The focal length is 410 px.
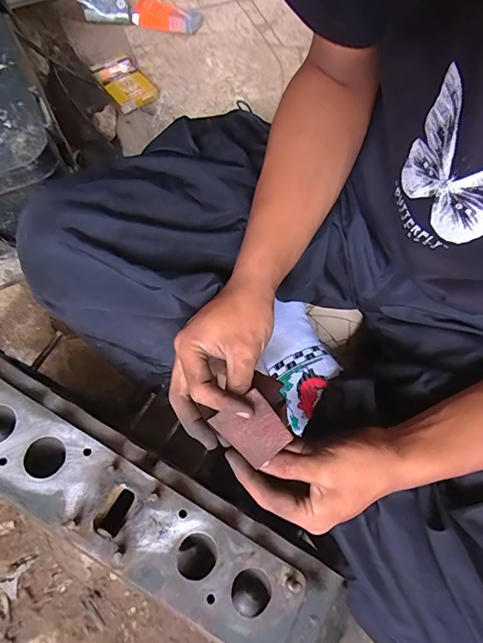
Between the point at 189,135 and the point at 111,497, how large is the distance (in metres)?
0.362

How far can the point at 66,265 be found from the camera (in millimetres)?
373

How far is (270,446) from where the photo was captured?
0.322 m

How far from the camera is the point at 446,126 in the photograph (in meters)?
0.262

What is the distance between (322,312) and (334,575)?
0.339 m

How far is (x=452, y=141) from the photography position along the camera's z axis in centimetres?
26.0

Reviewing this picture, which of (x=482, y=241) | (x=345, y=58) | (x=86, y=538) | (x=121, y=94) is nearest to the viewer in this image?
(x=482, y=241)

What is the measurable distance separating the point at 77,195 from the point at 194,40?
1.780 feet

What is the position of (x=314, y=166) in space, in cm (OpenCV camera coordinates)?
(7.0, -14.9, 39.1)

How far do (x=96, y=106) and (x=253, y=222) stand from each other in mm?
483

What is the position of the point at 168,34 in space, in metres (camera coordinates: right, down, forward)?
(-0.132, -0.525, 0.742)

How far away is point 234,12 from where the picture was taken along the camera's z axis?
29.56 inches

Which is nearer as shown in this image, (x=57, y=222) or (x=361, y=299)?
(x=57, y=222)

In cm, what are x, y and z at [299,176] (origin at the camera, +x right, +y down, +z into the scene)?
(5.5, -13.8, 38.6)

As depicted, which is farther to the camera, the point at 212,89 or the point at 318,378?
the point at 212,89

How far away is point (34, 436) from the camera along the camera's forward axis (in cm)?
36.5

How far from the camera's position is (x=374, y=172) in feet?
1.360

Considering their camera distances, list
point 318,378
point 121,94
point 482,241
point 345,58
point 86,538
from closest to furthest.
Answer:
point 482,241, point 86,538, point 345,58, point 318,378, point 121,94

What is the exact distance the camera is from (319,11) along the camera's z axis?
0.326 meters

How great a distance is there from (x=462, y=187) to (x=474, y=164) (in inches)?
0.73

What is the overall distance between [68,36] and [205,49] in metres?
0.243

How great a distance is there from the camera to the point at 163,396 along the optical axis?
472 millimetres

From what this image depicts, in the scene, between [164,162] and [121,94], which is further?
[121,94]
